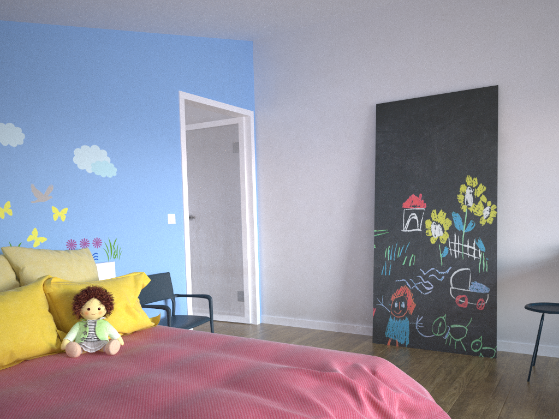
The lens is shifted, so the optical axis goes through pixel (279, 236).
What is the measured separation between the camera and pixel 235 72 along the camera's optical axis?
4563mm

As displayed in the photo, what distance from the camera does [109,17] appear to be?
306 cm

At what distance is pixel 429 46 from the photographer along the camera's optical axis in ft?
12.7

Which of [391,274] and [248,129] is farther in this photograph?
[248,129]

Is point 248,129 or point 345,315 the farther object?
point 248,129

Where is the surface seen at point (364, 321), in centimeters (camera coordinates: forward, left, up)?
(431, -76, -76)

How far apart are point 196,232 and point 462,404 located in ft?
10.6

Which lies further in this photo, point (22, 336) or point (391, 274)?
point (391, 274)

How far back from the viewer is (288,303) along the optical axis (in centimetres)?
474

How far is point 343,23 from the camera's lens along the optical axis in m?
4.27

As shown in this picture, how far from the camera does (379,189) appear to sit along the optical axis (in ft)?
13.3

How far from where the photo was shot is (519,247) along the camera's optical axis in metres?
3.61

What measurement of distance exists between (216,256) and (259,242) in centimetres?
49

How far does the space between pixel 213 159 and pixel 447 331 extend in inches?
110

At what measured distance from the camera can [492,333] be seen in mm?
3543

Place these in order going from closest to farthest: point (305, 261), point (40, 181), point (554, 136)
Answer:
point (40, 181) < point (554, 136) < point (305, 261)

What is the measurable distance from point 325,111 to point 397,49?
0.80m

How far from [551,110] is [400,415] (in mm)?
2657

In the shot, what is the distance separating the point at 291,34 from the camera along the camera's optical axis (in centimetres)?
456

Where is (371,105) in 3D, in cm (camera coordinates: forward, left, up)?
(417, -79, 113)

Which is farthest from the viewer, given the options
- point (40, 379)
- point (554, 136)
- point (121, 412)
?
point (554, 136)

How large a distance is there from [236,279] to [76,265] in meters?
2.28

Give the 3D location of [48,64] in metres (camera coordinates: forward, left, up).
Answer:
(2.99, 1.43, 1.06)
